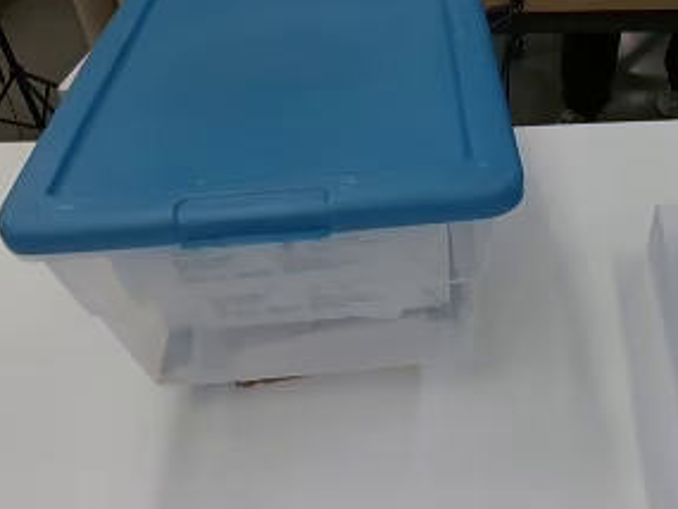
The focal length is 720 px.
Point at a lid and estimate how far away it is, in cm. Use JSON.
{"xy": [289, 82], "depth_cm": 52.1}
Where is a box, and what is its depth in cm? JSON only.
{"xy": [300, 296], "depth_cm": 47.6}
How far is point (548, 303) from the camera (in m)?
0.602
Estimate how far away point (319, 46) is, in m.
0.553
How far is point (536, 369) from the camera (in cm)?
55.5
